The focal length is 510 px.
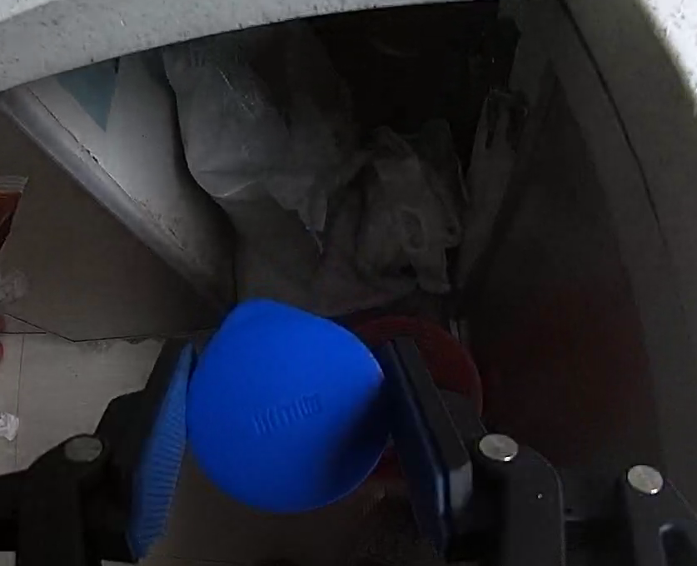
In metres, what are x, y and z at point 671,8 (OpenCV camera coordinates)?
(0.120, -0.092, 0.136)

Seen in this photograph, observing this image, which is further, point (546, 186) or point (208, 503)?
point (208, 503)

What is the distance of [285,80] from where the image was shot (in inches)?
19.45

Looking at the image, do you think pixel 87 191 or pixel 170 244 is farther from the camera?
pixel 170 244

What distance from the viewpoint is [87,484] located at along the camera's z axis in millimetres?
66

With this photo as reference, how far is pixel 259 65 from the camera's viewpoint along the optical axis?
47.2 cm

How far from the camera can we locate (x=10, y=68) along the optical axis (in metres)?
0.20

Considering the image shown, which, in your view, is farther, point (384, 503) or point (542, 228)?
point (384, 503)

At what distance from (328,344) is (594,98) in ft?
0.59

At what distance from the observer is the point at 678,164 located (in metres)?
0.14

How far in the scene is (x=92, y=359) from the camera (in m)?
0.92

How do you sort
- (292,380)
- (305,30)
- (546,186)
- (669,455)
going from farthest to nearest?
(305,30) → (546,186) → (669,455) → (292,380)

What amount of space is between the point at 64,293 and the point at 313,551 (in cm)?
59.9

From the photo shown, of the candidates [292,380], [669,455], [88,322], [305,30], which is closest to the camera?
[292,380]

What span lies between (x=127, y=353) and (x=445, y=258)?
62.7cm

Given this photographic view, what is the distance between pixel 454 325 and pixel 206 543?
59.0 cm

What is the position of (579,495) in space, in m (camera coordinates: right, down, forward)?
(0.037, 0.035, 0.071)

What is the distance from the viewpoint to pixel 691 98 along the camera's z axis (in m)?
0.13

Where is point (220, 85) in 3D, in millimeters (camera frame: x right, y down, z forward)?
(-124, -192, 459)

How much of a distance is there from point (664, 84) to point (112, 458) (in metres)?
0.19

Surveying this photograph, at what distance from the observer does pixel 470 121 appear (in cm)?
57.3

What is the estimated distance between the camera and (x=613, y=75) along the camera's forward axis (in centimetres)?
17.5

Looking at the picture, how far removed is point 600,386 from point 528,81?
188mm
